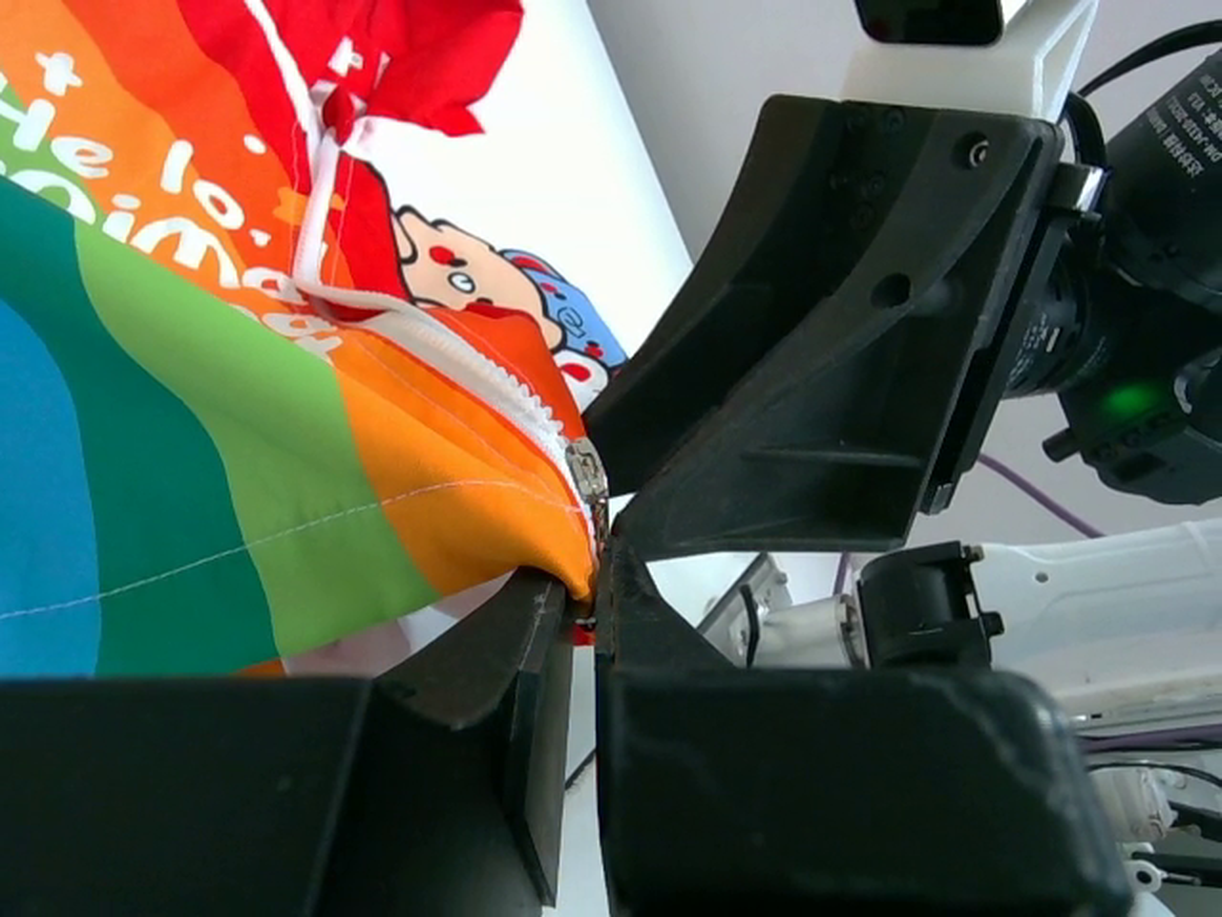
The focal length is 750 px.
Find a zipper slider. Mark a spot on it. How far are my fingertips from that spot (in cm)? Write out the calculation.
Where the fingertips would meet: pixel (586, 551), depth ≈ 14.9 cm
Zipper slider: pixel (583, 459), depth ≈ 14.7 cm
Forward = object depth − fingertip depth = 14.7 − 14.9 = -0.2 cm
Right of the fingertips ≈ -0.1 cm
Down from the fingertips ≈ -1.8 cm
Total distance = √(forward² + right² + down²) = √((-0.2)² + (-0.1)² + (-1.8)²) = 1.8 cm
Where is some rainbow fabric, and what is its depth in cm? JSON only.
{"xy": [239, 478], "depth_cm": 12.9}
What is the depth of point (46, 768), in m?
0.032
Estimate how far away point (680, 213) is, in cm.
82.6
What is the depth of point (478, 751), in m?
0.059
